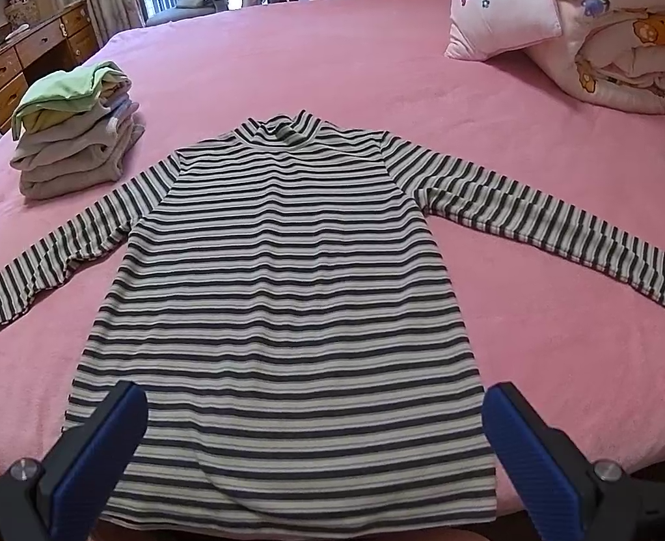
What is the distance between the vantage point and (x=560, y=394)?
33.6cm

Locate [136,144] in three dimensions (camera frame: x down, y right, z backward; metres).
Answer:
(-0.250, -0.385, -0.695)

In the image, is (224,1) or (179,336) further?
(224,1)

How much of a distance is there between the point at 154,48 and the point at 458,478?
56.88 inches

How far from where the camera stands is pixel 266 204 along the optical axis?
534mm

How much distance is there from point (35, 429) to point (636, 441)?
0.643 meters

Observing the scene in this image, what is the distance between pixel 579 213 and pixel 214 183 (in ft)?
1.789

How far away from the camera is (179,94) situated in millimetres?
827

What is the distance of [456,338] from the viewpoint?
0.384 m

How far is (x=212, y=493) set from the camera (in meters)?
0.301

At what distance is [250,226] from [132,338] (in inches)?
8.17

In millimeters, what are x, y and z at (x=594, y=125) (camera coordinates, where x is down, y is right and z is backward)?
(-312, 572, -690)

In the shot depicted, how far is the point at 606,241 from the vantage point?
44.5 cm

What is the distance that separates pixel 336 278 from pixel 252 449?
0.208 meters

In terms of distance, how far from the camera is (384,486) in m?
0.299

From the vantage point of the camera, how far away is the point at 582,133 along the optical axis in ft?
2.175

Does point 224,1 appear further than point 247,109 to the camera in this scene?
Yes

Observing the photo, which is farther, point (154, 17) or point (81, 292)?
point (154, 17)

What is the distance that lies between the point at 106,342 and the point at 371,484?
0.324m

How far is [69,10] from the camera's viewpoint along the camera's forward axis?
1649 millimetres

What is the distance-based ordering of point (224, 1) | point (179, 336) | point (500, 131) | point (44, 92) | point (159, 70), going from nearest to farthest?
point (179, 336) → point (44, 92) → point (500, 131) → point (159, 70) → point (224, 1)

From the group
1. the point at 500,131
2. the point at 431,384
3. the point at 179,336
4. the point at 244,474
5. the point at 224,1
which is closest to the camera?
the point at 244,474

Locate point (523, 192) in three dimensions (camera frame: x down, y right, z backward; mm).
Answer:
(-112, 278, -525)
